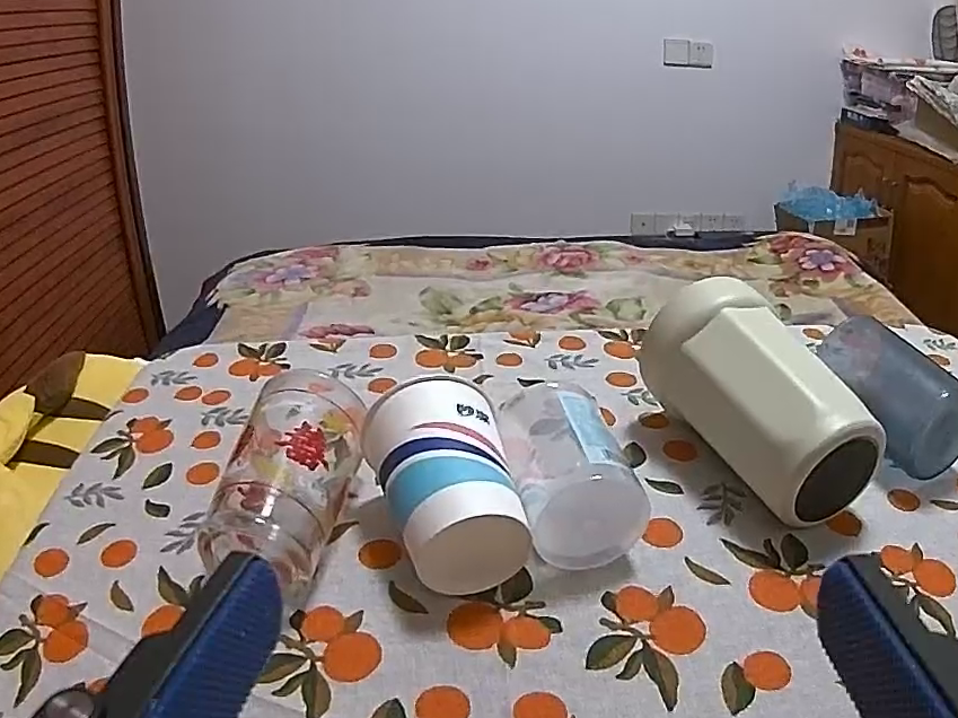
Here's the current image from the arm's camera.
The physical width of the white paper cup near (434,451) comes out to 5.5 centimetres.
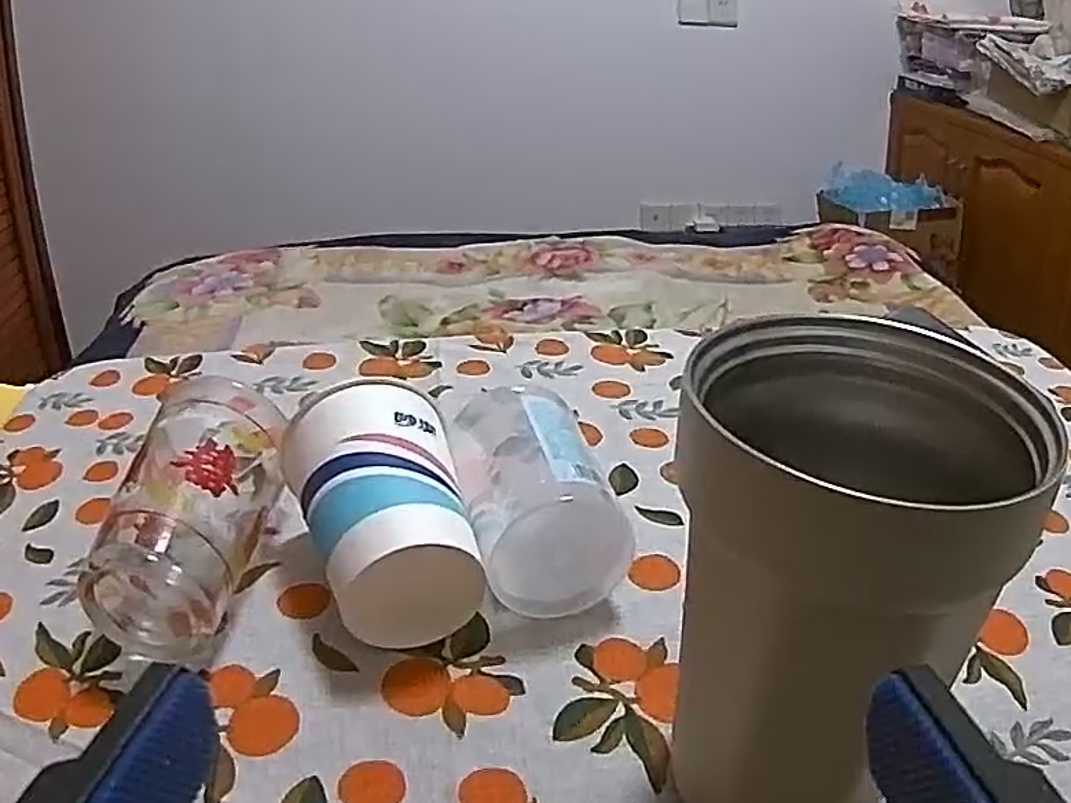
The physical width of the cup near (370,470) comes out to 5.3 centimetres.
